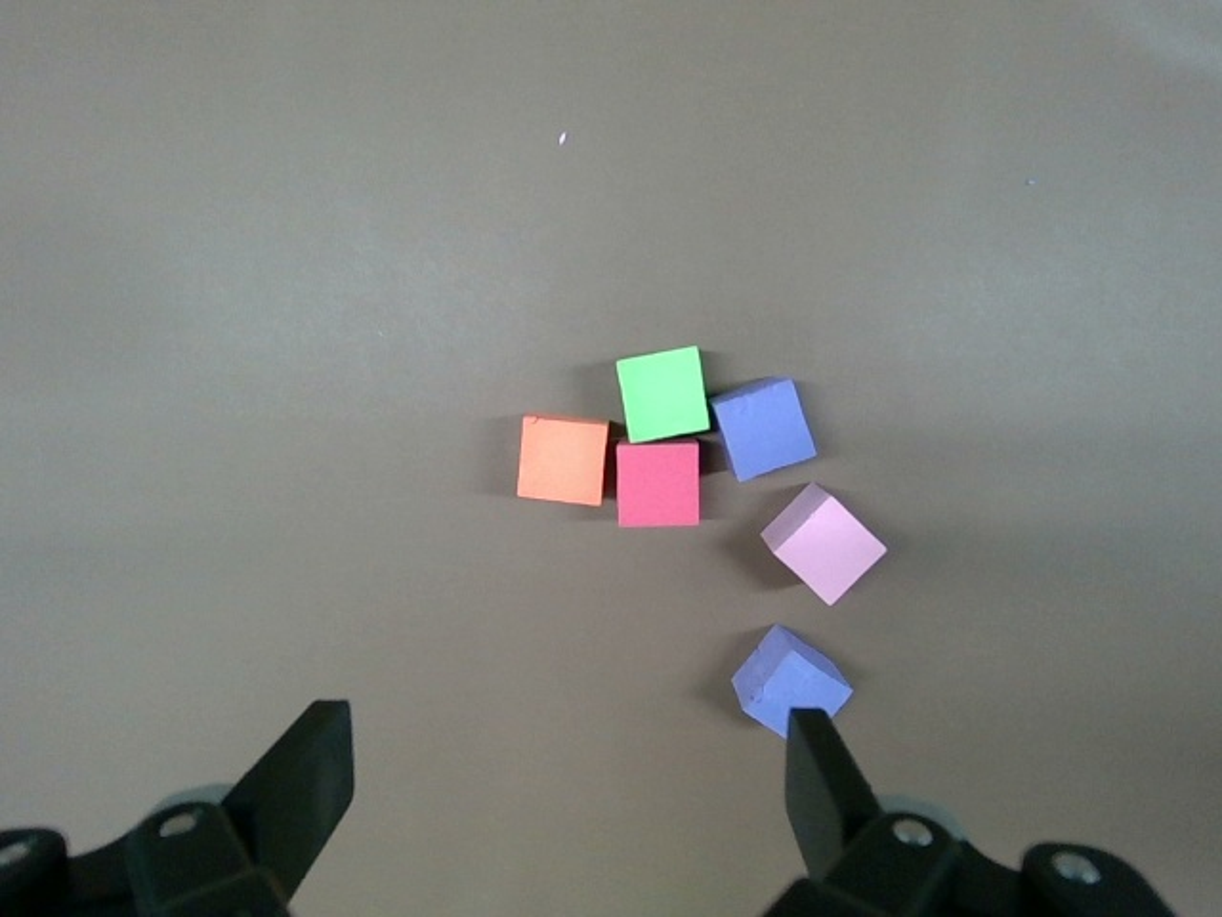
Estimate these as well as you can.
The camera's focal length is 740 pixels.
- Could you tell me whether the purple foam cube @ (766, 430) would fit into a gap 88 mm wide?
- yes
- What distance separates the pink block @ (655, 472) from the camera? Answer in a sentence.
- The depth of the pink block @ (655, 472) is 542 mm.
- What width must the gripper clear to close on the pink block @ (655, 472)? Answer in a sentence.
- Width-wise, the pink block @ (655, 472) comes in at 59 mm.
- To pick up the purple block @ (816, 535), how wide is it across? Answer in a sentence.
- From the image, the width of the purple block @ (816, 535) is estimated at 75 mm.
